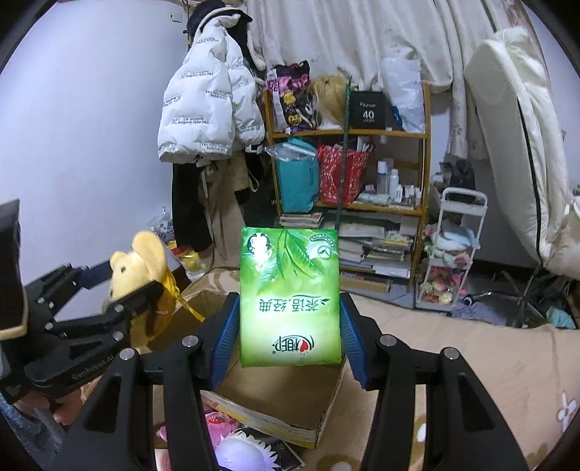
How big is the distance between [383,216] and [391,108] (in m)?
0.496

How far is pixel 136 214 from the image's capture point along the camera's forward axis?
970mm

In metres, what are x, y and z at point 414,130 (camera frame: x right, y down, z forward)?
(0.492, -0.430, 0.698)

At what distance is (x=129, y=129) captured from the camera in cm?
82.5

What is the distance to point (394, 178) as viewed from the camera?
90.8 centimetres

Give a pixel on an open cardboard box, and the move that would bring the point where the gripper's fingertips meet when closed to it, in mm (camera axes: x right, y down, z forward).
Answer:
[274,399], offset (-22, 196, 139)

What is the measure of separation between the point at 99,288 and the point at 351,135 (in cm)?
140.3

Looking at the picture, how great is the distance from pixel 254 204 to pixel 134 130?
0.795 metres

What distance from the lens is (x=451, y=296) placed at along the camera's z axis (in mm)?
808

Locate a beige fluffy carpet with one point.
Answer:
(471, 362)

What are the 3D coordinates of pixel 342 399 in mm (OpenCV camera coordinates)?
(78, 232, 259)

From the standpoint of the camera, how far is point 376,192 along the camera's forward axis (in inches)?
39.15

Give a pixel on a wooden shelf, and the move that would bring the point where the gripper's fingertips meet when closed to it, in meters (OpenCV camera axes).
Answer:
(347,133), offset (0.228, -0.456, 0.659)

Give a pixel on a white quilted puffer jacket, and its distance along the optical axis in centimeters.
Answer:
[206, 109], 65.6 centimeters

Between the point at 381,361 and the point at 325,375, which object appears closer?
the point at 381,361

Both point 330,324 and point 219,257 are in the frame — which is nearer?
point 330,324

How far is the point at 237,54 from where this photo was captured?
0.721 metres

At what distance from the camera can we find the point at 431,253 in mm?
743

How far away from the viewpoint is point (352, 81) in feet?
2.572

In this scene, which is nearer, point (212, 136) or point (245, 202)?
point (212, 136)

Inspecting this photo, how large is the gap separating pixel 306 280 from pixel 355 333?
0.036 m

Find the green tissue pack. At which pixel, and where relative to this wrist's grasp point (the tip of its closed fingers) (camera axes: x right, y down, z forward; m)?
(290, 296), offset (0.000, -0.010, -0.026)
